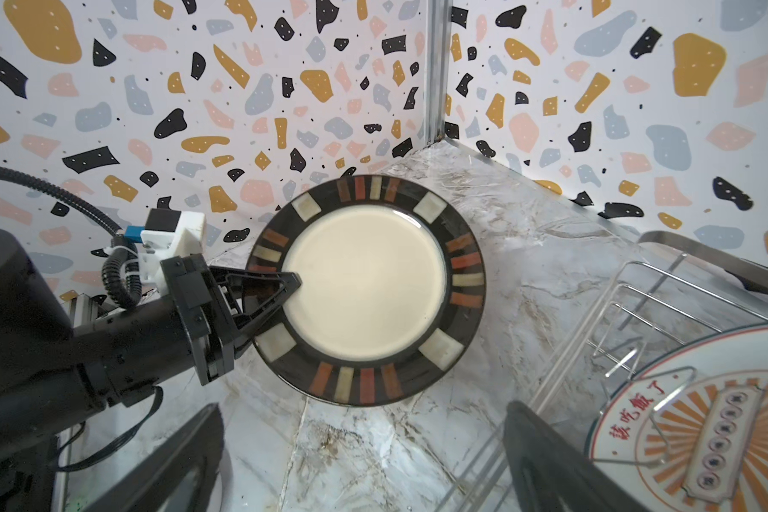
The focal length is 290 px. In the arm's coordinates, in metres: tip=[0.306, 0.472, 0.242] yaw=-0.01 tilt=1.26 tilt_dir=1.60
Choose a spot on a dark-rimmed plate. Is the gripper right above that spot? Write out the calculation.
Dark-rimmed plate: pixel (343, 382)
Going straight down, the gripper lands at: (394, 505)
Error right in the image ≈ -0.030 m
Error up in the image ≈ 0.062 m
Image right, in the arm's axes = (cos(yaw), sin(yaw)) = (cos(-0.01), sin(-0.01)) = (1.000, -0.010)
Image up, in the arm's axes = (-sin(yaw), cos(yaw)) = (0.010, 1.000)
Move = error right · image right + error up · image up = -0.030 · (1.000, -0.010) + 0.062 · (0.010, 1.000) = (-0.029, 0.062) m
Target = tip + move = (0.306, 0.472) + (-0.029, 0.062) = (0.277, 0.534) m
Distance to move = √((-0.029)² + 0.062²) = 0.068 m
Lined up (within 0.02 m)? 0.068 ≥ 0.02, so no
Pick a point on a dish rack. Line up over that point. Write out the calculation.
Dish rack: pixel (659, 306)
Going straight down, the gripper lands at: (394, 505)
Error right in the image ≈ 0.322 m
Error up in the image ≈ 0.159 m
Image right, in the arm's axes = (cos(yaw), sin(yaw)) = (cos(-0.01), sin(-0.01)) = (1.000, -0.010)
Image up, in the arm's axes = (-sin(yaw), cos(yaw)) = (0.010, 1.000)
Move = error right · image right + error up · image up = 0.322 · (1.000, -0.010) + 0.159 · (0.010, 1.000) = (0.324, 0.156) m
Target = tip + move = (0.306, 0.472) + (0.324, 0.156) = (0.630, 0.628) m
Distance to move = √(0.324² + 0.156²) = 0.360 m
Lined up before the move (within 0.02 m)? 0.360 ≥ 0.02, so no
